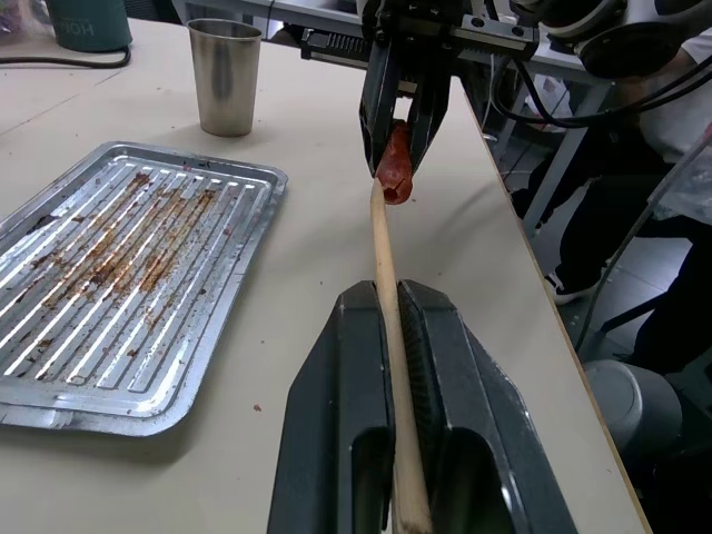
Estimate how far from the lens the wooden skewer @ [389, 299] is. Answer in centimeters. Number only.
9.3
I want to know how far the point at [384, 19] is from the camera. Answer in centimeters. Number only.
20.4
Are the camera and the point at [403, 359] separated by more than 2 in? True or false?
true
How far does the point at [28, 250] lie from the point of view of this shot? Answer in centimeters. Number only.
24.0
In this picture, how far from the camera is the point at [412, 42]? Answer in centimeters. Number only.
21.4
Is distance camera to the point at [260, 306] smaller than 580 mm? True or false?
true
